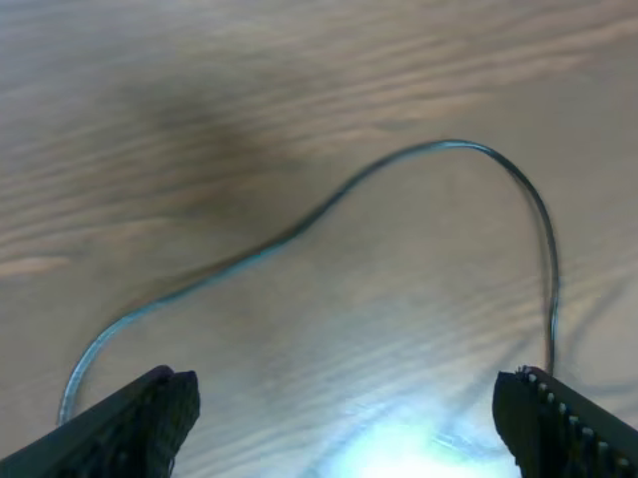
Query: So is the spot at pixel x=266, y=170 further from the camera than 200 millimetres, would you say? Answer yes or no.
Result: yes
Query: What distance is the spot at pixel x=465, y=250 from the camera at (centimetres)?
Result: 31.8
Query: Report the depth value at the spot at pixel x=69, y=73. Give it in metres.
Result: 0.343
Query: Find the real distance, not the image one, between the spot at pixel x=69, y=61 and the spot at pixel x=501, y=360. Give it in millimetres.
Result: 396
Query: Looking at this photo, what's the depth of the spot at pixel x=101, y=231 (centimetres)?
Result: 31.5
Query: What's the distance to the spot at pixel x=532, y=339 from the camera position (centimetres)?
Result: 30.4
